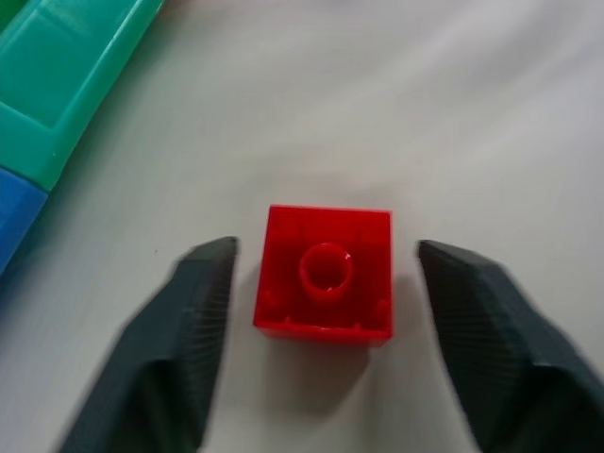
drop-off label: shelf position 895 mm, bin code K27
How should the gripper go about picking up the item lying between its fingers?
Center the fingers on opposite sides of it and close gently until it is held firmly.
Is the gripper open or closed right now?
The gripper is open, with a gap between its two fingers.
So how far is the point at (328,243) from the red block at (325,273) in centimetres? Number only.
1.0
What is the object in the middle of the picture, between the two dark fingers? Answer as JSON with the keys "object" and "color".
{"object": "toy building block", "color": "red"}
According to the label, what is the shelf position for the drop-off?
The shelf position is 895 mm.
